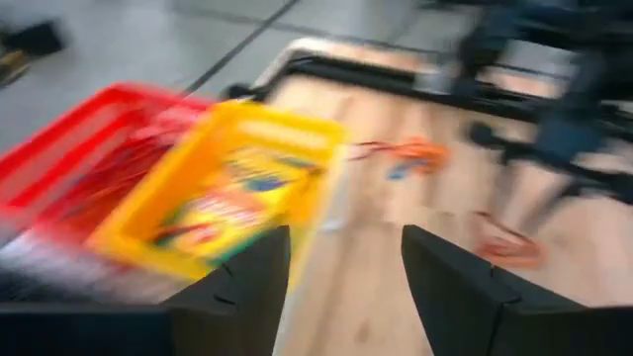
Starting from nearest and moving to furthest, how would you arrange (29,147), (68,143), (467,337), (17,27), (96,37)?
(467,337) < (29,147) < (68,143) < (17,27) < (96,37)

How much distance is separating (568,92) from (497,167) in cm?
20.3

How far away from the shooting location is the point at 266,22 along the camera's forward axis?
3.08 m

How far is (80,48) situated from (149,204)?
3.22m

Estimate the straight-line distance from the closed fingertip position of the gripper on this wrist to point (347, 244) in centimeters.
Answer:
30.7

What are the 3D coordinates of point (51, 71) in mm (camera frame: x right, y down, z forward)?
(-1980, -811, 2345)

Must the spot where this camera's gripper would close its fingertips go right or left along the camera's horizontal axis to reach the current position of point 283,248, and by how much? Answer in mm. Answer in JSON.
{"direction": "left", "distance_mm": 20}

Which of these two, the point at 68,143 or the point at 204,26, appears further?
the point at 204,26

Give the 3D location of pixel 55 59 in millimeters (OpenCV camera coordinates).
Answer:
(-2047, -943, 2461)

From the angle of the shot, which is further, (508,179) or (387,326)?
(508,179)

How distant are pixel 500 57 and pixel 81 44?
3237 mm

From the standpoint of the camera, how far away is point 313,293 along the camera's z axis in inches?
14.36

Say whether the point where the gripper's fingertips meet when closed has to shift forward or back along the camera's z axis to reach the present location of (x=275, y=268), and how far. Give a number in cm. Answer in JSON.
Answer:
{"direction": "back", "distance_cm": 2.8}

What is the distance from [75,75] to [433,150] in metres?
2.76

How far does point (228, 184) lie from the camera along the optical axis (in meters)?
0.24

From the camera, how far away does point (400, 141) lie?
0.55 m

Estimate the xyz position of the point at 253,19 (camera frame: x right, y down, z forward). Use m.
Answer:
(-0.645, -1.592, 3.133)

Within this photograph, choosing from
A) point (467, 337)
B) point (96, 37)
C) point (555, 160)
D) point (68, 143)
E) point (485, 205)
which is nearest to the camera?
point (467, 337)

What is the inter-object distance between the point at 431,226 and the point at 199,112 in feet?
1.06

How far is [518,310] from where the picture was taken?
0.06m

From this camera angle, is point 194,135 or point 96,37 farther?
point 96,37

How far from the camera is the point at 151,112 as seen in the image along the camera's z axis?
0.961 feet

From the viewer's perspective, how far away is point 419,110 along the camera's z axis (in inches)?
24.38

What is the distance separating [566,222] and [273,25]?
3.11 m

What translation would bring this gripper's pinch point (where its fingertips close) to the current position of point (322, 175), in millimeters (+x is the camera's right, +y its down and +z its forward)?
(-7, -23, 141)

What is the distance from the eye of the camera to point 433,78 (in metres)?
0.66

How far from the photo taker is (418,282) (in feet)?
0.30
